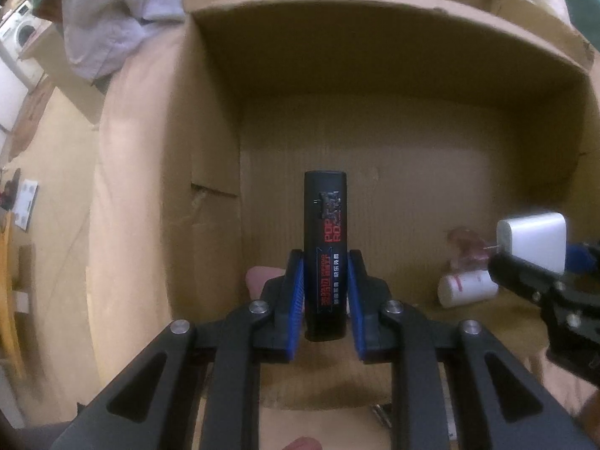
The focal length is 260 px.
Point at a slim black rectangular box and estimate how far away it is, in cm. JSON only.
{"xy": [326, 256], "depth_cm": 10.4}
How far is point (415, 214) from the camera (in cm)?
19.1
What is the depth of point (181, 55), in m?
0.090
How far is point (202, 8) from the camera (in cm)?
9.1
